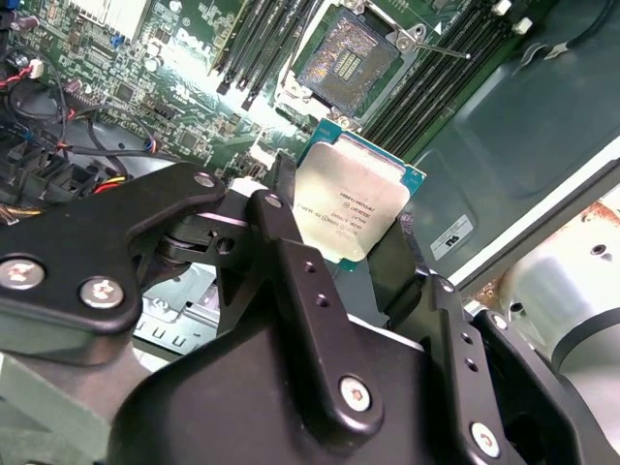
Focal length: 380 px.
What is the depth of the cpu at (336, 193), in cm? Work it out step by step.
Physical span ~ 4.2 cm
Edge pixels: (295, 170), (390, 224)
Span in the image = sqrt((390 - 295)**2 + (224 - 170)**2) = 109 px
Depth = focal length * physical span / span in the image = 380 * 4.2 / 109 = 14.6 cm
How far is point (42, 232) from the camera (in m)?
0.066
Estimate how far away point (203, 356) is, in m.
0.064
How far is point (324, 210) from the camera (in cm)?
14.8
